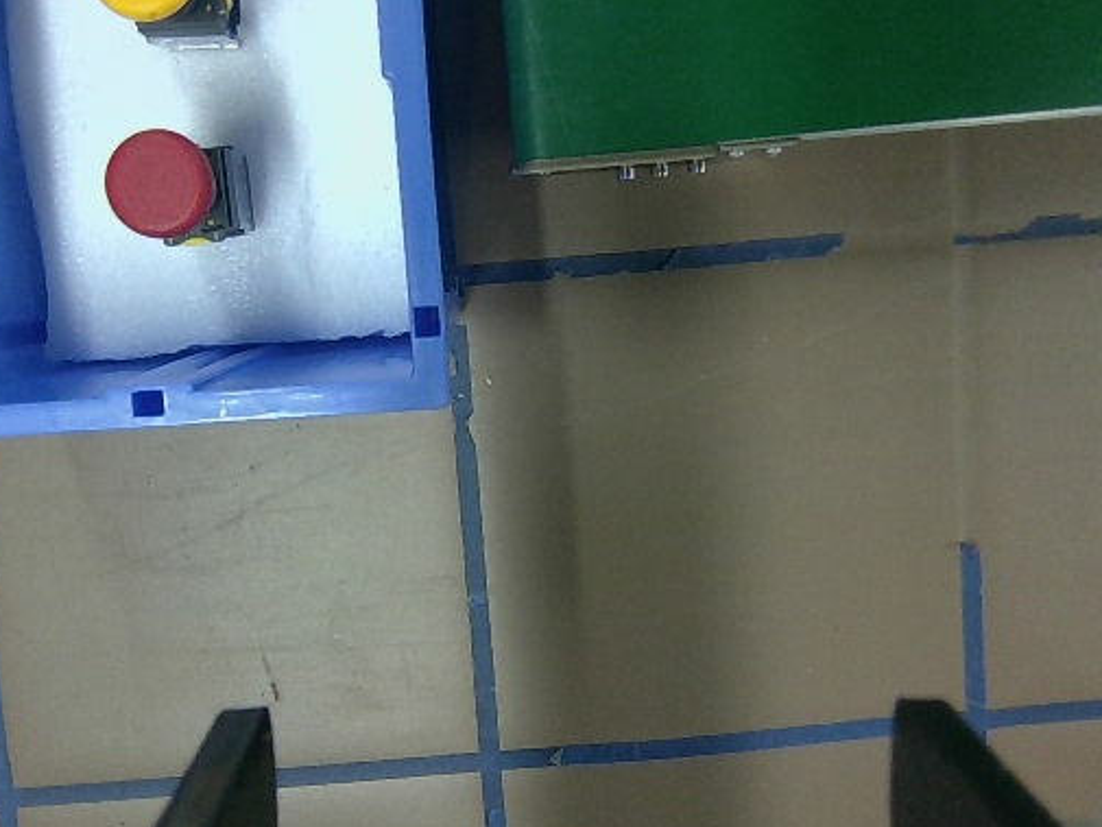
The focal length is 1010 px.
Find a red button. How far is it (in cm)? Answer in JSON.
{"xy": [158, 180], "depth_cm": 36.0}
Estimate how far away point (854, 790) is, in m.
0.51
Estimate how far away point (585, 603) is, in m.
0.49
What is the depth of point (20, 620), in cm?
49.2
